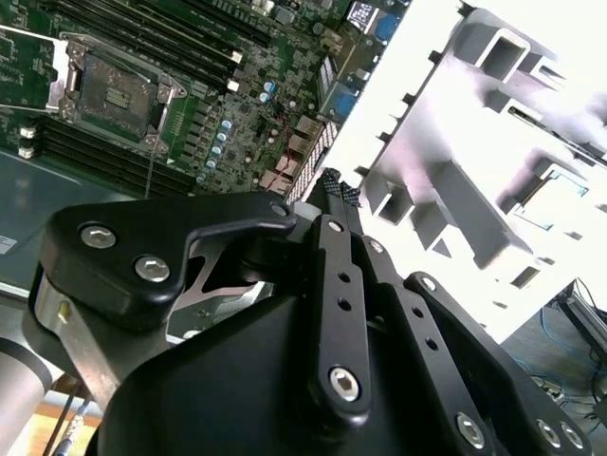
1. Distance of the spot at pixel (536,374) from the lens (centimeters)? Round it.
The spot at pixel (536,374) sits about 186 centimeters away.
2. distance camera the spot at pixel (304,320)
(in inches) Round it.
Roughly 3 inches.
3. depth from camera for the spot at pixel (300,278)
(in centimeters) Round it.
About 11 centimeters from the camera.
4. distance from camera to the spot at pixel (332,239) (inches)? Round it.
Around 4 inches.
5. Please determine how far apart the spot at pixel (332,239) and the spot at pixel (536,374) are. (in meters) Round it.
My estimate is 2.22 meters.
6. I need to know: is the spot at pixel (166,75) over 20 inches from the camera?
no
